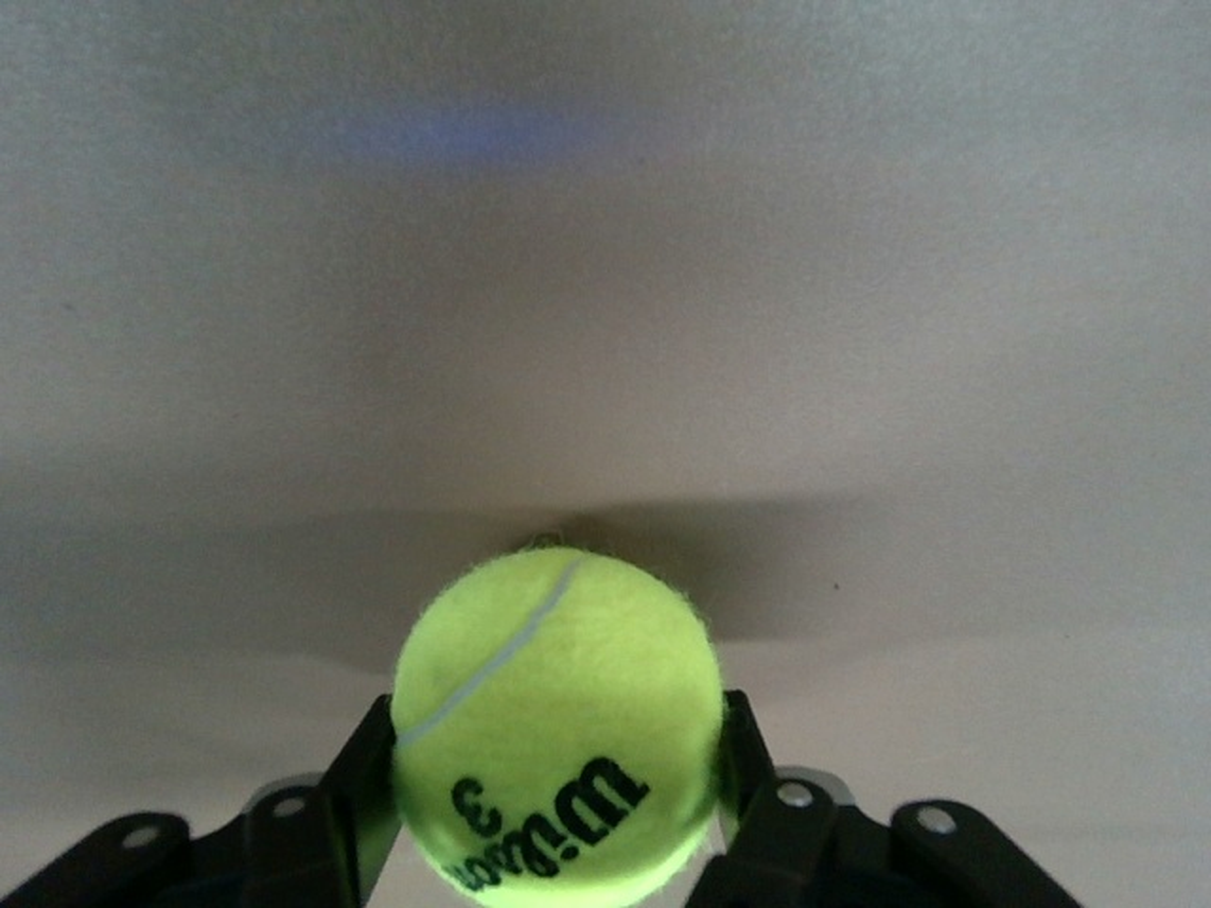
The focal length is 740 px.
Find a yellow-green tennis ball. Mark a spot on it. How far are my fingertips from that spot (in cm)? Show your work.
Where the fingertips would meet: pixel (561, 723), depth ~ 16.4 cm
Yellow-green tennis ball: pixel (557, 704), depth ~ 11.9 cm
Ahead = object depth - fingertip depth = 11.9 - 16.4 = -4.5 cm
Right of the fingertips ~ 0.2 cm
Down from the fingertips ~ -2.0 cm
Distance = sqrt(ahead**2 + right**2 + down**2) = sqrt((-4.5)**2 + 0.2**2 + (-2.0)**2) = 4.9 cm
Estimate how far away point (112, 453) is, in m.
0.14
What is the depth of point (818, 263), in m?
0.12
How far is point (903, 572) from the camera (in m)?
0.16
